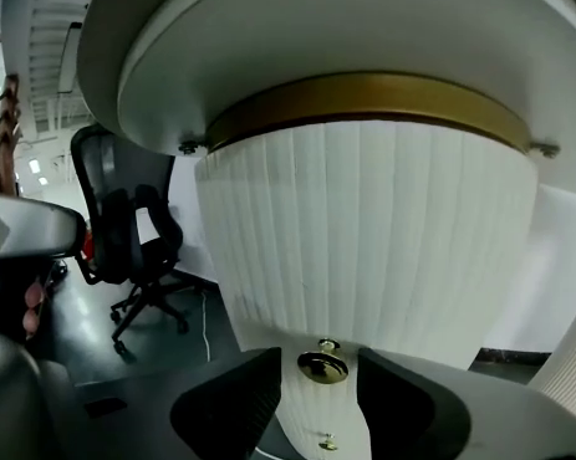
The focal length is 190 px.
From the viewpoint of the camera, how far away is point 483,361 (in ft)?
1.254

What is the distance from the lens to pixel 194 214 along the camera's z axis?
1.102 m

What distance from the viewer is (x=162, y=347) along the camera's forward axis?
0.809 meters

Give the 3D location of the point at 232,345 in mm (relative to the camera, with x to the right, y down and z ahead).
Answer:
(-280, 523, 784)

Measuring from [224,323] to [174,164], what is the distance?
95.7 cm

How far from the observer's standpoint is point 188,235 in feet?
3.936

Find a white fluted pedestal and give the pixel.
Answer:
(363, 245)

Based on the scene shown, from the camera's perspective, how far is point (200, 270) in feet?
4.054

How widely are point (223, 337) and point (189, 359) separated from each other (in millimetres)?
191

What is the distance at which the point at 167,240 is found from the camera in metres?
0.914

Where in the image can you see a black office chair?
[128,226]

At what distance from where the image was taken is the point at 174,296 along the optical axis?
123.0 centimetres

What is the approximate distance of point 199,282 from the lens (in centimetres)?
128.1

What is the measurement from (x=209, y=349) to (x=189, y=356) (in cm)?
10.4

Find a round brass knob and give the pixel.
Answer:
(324,364)

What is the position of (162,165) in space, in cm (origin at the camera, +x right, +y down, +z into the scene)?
(-63.2, -32.7, 88.2)

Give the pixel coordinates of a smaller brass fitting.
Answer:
(327,441)
